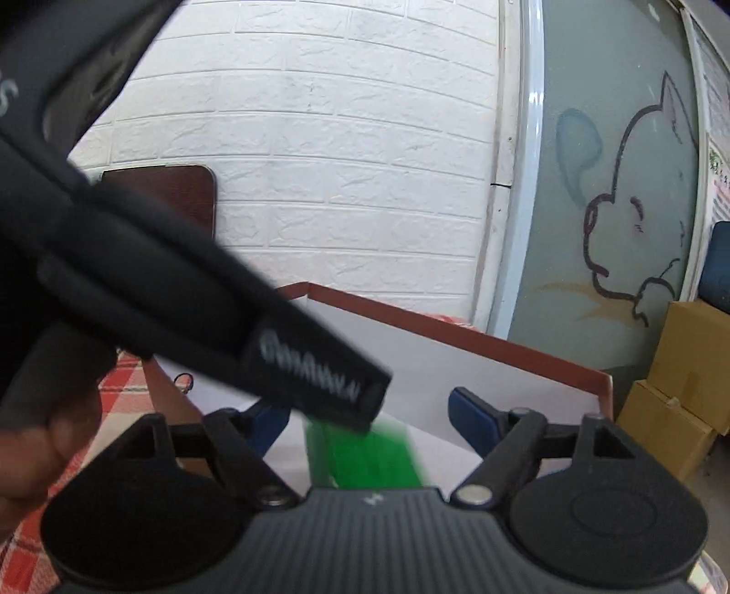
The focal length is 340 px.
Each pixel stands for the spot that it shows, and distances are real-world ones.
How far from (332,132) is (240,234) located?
216 millimetres

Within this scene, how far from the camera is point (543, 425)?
0.271 ft

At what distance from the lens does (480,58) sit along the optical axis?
481 mm

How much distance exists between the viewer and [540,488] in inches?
2.09

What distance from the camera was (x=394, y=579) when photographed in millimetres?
36

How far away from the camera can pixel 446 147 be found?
529mm

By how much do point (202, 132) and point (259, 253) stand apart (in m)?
0.22

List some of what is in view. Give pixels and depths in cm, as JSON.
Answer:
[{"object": "box", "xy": [479, 341], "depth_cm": 23.0}, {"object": "white brick wall", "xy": [347, 137], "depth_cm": 48.7}]

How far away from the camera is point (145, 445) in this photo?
0.225 ft

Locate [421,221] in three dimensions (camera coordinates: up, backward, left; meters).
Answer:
(0.153, -0.564, -0.083)

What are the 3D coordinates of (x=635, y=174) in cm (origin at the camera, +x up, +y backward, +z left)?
(35.4, -62.4, -67.8)

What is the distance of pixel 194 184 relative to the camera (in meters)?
0.43

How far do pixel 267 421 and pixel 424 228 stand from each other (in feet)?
1.69

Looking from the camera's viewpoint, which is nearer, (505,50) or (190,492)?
(190,492)

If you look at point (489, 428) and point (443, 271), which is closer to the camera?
point (489, 428)

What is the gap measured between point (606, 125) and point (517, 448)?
2.770 feet

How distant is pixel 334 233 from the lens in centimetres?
53.4

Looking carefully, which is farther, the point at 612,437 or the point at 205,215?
the point at 205,215
